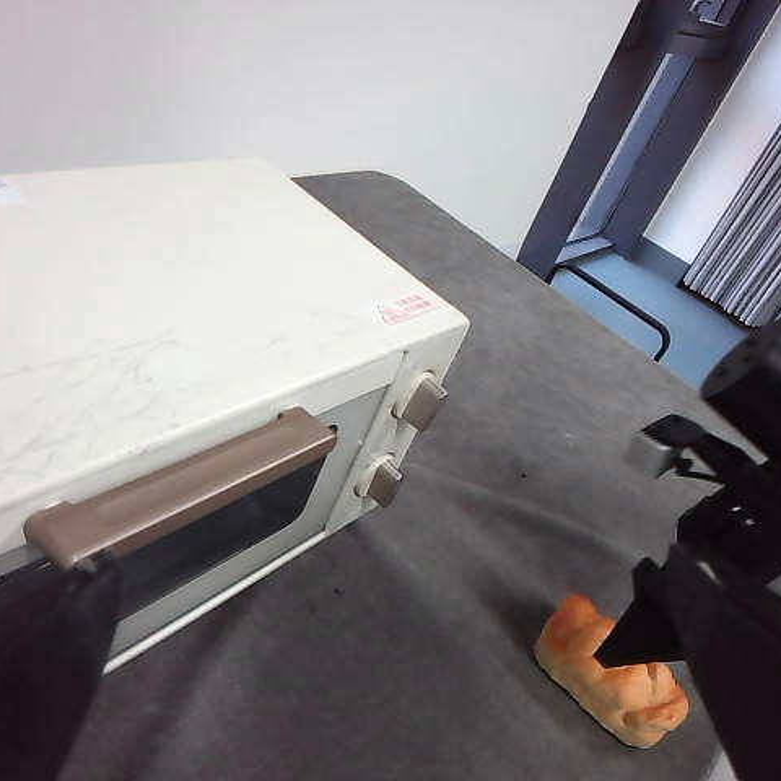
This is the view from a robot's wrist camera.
Prompt: By how much, and which way, is the bread near (607, 676) off to the side of the gripper, in millimeters?
Response: Looks like 139 mm right.

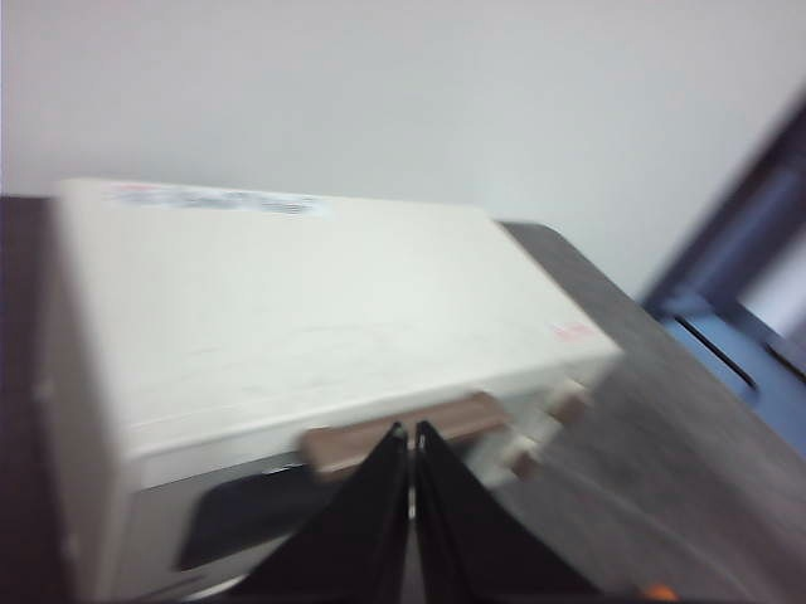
Prompt: By how much, and which way, is the oven near (304, 327) off to the side of the gripper, in millimeters?
Response: Looks like 63 mm left.

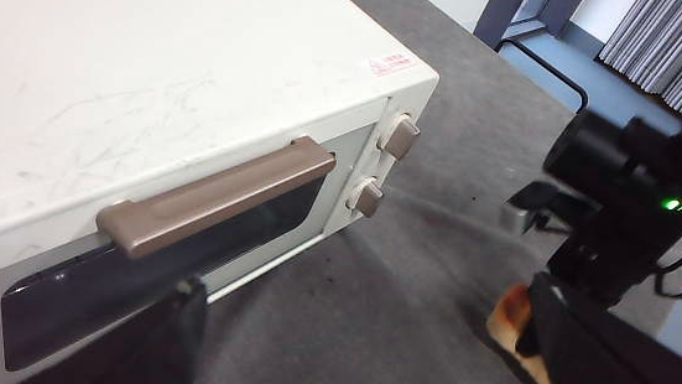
Prompt: By how much, and which way, is the bread near (506, 314) off to the side of the gripper, in millimeters?
Response: Looks like 121 mm right.

